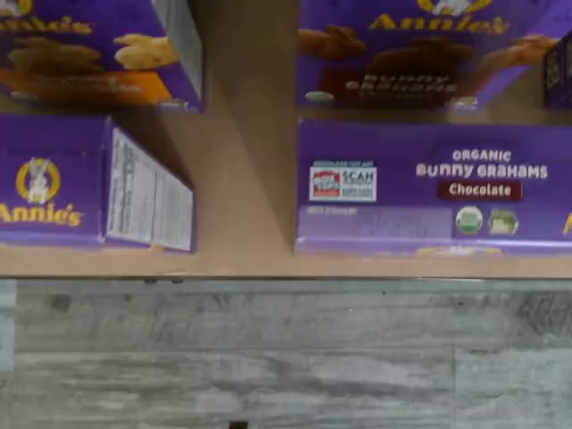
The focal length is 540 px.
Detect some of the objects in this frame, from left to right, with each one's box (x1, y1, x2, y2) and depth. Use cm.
1. purple snack box: [0, 114, 195, 252]; 20.0 cm
2. purple snack box: [0, 0, 204, 112]; 29.8 cm
3. purple snack box: [296, 120, 572, 256]; 20.0 cm
4. purple snack box: [297, 0, 572, 110]; 30.8 cm

